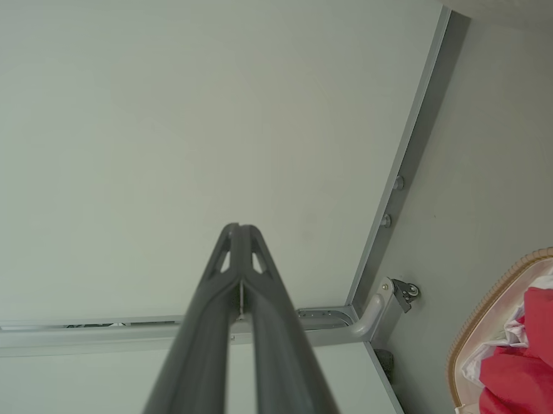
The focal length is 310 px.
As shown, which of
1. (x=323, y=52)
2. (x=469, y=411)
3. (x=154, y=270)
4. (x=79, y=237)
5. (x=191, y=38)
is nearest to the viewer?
(x=469, y=411)

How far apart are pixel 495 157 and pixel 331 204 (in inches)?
12.25

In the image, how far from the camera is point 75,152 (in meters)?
0.547

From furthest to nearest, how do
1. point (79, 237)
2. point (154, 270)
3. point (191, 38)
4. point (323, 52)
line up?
1. point (154, 270)
2. point (79, 237)
3. point (323, 52)
4. point (191, 38)

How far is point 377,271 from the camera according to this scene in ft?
3.051

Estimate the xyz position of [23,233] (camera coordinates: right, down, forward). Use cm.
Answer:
(-56.4, 6.1, 60.5)

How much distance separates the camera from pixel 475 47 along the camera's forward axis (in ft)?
1.955

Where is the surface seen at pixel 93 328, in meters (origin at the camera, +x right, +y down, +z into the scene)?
(-0.477, 0.320, 0.738)

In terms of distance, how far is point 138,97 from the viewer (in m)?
0.530

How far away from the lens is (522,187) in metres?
0.524

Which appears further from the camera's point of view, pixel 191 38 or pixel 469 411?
pixel 191 38

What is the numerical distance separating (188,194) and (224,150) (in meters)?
0.128

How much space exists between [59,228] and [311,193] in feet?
1.894

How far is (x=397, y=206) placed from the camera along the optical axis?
837 mm

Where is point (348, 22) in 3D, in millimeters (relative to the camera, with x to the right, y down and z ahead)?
(123, -318, 544)

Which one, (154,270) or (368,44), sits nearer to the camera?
(368,44)

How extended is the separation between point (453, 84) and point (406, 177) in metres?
0.228

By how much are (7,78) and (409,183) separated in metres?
0.863

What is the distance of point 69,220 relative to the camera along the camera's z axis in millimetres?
615

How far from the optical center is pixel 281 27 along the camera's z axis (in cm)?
52.6

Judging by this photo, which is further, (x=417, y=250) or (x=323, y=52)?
(x=417, y=250)

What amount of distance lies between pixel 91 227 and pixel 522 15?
2.421 feet

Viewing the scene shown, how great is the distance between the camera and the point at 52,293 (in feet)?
2.317
